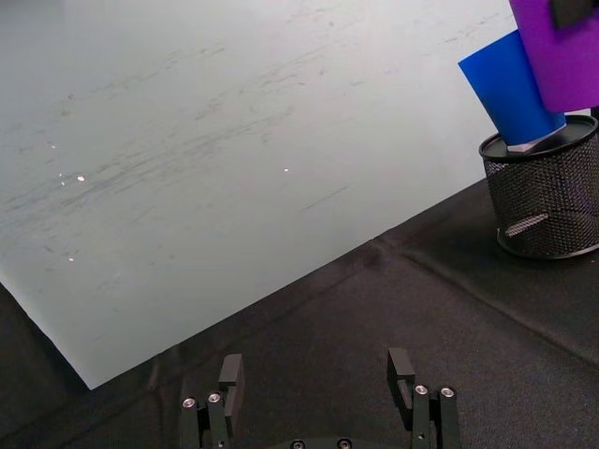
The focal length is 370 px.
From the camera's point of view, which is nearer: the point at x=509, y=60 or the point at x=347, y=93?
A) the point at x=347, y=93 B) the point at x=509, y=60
B
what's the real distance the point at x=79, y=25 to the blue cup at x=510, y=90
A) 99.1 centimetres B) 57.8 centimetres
B
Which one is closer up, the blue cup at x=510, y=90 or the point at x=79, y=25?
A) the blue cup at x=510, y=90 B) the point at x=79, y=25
A
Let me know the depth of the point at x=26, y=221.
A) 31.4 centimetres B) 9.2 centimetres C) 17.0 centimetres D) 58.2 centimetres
D
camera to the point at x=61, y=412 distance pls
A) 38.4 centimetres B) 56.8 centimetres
A
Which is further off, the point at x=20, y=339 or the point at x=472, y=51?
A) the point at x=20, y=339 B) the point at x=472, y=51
B
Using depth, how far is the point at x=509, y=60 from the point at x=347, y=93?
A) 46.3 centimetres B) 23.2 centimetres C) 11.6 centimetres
A
